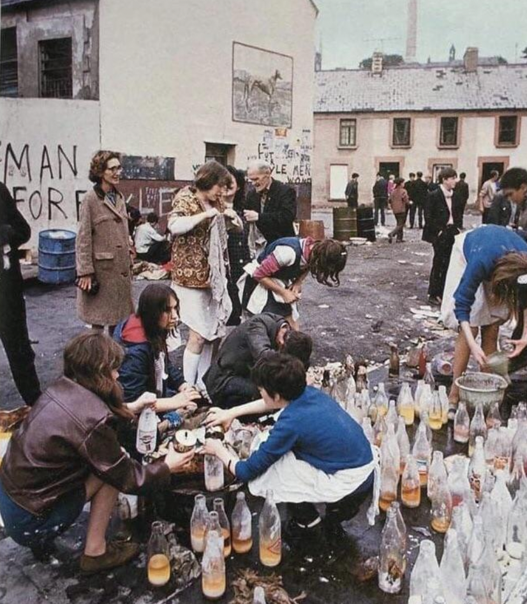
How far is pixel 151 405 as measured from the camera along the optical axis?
3.11 metres

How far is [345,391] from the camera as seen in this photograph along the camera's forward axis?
4.21 metres

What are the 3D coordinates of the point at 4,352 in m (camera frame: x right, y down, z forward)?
(-1.59, 0.31, 4.02)

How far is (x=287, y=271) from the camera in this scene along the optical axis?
14.1 ft

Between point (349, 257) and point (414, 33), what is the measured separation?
7726mm

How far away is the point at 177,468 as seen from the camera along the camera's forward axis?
8.91 feet

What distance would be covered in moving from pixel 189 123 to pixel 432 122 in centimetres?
2039

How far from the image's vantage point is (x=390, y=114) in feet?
94.8

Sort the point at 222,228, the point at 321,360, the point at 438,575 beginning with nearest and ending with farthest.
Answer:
the point at 438,575, the point at 222,228, the point at 321,360

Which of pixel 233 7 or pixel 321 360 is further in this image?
pixel 233 7

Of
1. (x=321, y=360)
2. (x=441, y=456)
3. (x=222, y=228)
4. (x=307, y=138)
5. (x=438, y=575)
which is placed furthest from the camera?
(x=307, y=138)

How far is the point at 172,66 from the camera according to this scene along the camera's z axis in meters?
9.50

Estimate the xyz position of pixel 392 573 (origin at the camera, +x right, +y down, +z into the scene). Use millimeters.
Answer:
(506, 1062, 2568)

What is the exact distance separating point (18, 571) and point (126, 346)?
1092mm

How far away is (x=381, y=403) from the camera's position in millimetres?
4117

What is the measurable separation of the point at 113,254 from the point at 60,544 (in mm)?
1911

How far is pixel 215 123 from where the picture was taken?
11430mm

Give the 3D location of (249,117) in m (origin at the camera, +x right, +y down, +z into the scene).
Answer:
(-0.26, -3.47, 12.34)

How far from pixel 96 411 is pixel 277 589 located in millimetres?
981

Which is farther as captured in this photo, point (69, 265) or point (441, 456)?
point (69, 265)

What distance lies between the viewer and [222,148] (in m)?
12.3

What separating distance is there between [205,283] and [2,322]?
4.14 feet

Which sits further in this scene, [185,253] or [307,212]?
[307,212]
